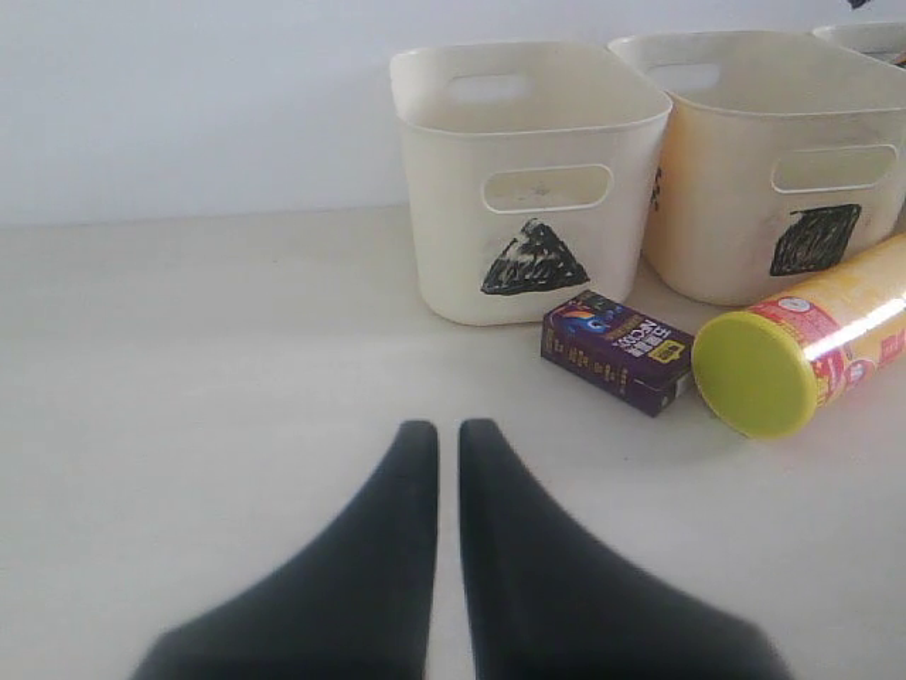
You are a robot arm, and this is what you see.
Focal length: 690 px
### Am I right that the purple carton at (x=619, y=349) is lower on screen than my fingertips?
no

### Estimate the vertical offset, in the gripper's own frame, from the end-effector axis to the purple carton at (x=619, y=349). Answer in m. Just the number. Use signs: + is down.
0.091

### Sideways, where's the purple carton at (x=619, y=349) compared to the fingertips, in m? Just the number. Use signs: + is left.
-0.096

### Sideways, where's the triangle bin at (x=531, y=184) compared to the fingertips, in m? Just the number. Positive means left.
-0.053

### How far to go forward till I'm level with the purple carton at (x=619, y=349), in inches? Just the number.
10.5

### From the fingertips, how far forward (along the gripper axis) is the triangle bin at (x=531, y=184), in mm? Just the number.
367

